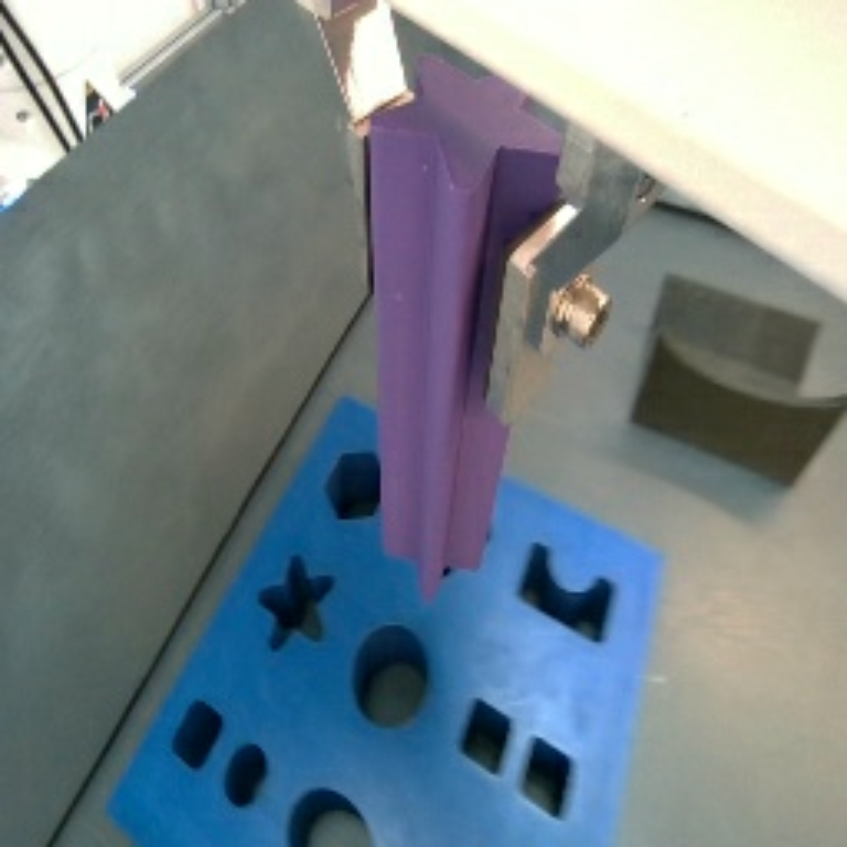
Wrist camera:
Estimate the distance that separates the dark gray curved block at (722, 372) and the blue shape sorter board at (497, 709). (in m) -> ~0.300 m.
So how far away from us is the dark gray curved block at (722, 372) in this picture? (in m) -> ~0.426 m.
